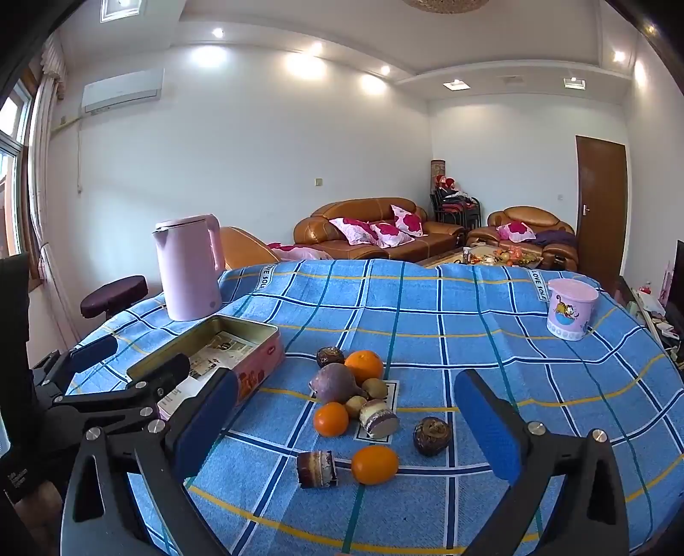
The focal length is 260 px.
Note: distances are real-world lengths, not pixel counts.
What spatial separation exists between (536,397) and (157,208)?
100.04 inches

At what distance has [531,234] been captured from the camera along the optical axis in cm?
264.9

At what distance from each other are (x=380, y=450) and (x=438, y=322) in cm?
28.8

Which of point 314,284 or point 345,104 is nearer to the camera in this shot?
point 314,284

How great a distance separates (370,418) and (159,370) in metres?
0.182

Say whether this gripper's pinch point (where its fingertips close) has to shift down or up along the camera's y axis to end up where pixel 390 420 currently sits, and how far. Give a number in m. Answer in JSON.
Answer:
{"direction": "down", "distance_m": 0.079}

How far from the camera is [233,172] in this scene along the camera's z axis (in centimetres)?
213.4

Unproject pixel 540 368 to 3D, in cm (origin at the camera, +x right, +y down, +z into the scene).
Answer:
(26.4, 10.0, 27.2)

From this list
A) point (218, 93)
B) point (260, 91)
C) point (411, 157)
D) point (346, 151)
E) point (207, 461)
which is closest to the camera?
point (207, 461)

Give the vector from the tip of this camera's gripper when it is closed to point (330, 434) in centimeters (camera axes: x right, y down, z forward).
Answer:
(-1.5, 9.7, 9.7)

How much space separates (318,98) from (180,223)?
2.952 meters

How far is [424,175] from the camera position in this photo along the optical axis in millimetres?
3999

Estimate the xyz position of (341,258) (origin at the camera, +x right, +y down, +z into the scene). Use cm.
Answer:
(-2.6, -29.3, 211.6)

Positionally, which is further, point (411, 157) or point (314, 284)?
point (411, 157)

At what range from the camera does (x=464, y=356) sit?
33.3 cm

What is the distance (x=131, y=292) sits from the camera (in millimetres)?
1370

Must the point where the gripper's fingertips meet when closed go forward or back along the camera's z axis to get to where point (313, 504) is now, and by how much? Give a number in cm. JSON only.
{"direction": "forward", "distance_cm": 3.4}

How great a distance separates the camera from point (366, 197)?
3281mm

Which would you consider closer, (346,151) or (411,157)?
(346,151)

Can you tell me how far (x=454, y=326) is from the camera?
41.1 cm

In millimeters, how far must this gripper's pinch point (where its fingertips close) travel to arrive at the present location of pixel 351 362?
181

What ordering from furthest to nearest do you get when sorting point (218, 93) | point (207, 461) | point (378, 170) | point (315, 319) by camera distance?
point (378, 170) → point (218, 93) → point (315, 319) → point (207, 461)

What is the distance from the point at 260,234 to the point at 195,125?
130.8 centimetres

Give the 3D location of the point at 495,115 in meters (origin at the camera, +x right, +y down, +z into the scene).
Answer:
(2.434, -2.893, 2.980)

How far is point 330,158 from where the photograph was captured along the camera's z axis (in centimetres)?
279.0

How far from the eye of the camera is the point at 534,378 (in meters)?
0.260
